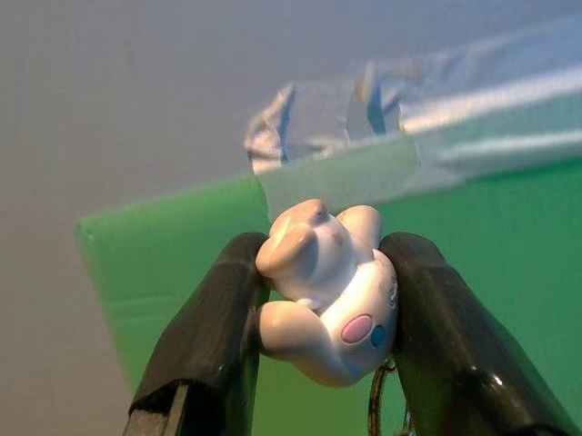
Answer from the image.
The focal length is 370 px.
The longest side of the white figurine keychain seen at (326,305) is approximately 3.8 centimetres.
The distance between the lens and the white figurine keychain seen at (326,305) is 7.7 centimetres.
Measured across, the white figurine keychain seen at (326,305) comes to 2.4 centimetres.
